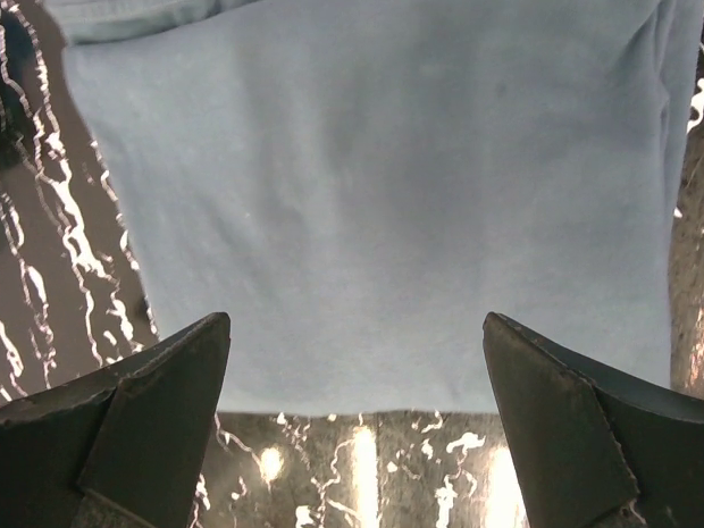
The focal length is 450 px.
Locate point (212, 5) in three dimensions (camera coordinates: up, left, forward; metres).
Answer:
(0.113, 0.061, 0.194)

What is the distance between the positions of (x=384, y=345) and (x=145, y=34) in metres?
0.177

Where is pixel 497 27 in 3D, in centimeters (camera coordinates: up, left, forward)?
(8.6, -5.3, 16.1)

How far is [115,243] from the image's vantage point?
0.277 m

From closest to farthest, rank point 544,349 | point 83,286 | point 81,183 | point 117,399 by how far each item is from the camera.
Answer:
1. point 117,399
2. point 544,349
3. point 81,183
4. point 83,286

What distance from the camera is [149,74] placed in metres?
0.199

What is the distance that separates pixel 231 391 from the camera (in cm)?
23.7

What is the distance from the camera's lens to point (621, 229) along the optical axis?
158mm

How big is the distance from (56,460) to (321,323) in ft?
0.477

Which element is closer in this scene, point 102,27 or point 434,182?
point 434,182

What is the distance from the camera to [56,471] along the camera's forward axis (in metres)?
0.066

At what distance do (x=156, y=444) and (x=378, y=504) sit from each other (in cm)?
23.6

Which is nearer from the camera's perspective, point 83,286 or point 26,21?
point 26,21

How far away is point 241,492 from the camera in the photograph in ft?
1.087

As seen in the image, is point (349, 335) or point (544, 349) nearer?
point (544, 349)

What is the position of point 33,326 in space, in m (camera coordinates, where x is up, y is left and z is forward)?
(-0.047, 0.238, 0.333)

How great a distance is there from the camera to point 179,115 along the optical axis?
0.204m

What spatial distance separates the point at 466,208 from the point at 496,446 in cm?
14.9

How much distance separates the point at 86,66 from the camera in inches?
8.01

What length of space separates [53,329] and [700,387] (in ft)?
1.316

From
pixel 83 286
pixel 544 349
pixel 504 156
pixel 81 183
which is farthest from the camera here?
pixel 83 286

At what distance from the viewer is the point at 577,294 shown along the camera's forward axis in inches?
6.69

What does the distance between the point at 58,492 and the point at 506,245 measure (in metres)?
0.154
